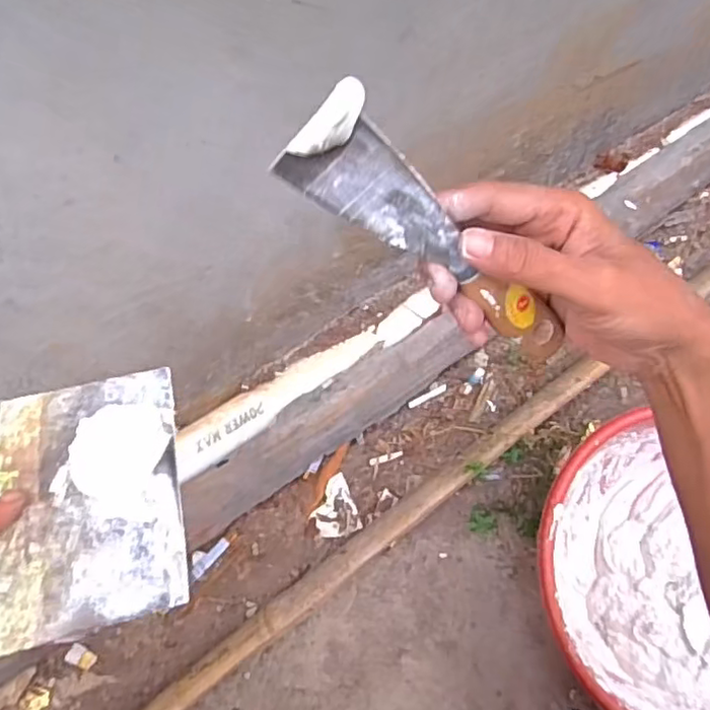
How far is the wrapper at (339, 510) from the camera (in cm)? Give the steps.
Endpoints: (330, 477), (352, 533)
Real span ~ 5.8 cm
Span in pixels = sqrt((352 - 330)**2 + (533 - 477)**2) = 60 px
Focal length ~ 640 px
Depth = focal length * real span / span in pixels = 640 * 5.8 / 60 = 61.9 cm
